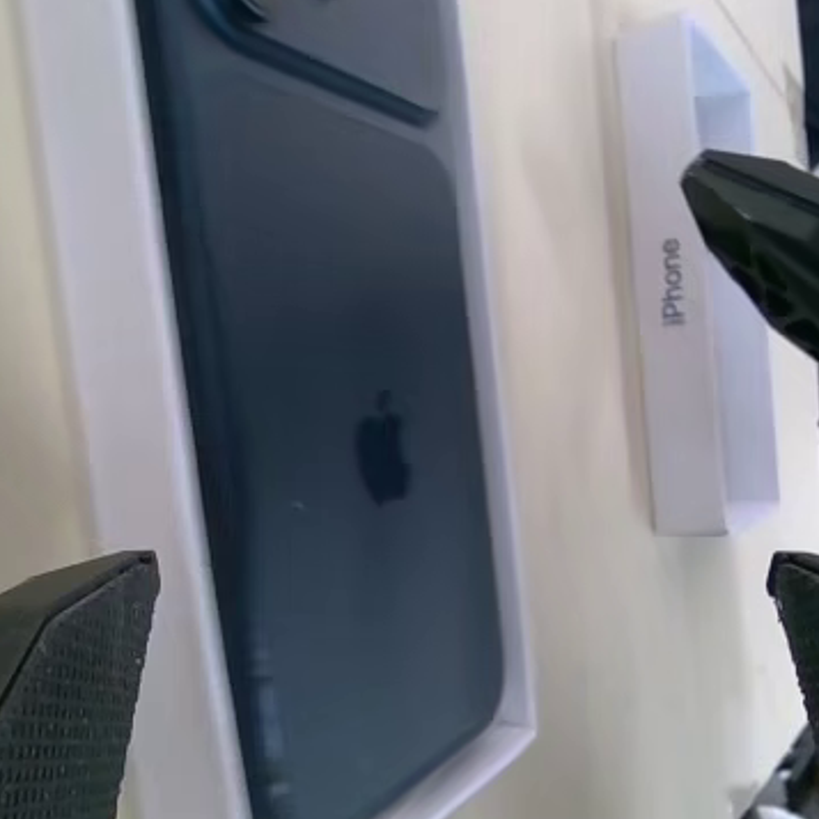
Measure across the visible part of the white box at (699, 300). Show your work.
Physical span ~ 18.4 cm
Opposite edges: (680, 14), (716, 534)
Span in pixels = sqrt((716 - 680)**2 + (534 - 14)**2) = 521 px
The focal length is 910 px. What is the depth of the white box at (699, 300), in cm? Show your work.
Distance from the camera = focal length * physical span / span in pixels = 910 * 18.4 / 521 = 32.1 cm
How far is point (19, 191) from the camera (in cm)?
12.3
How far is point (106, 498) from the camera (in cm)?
12.7
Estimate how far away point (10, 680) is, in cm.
6.7
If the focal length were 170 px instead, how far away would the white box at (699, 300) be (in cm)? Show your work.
Distance from the camera = focal length * physical span / span in pixels = 170 * 18.4 / 521 = 6.0 cm
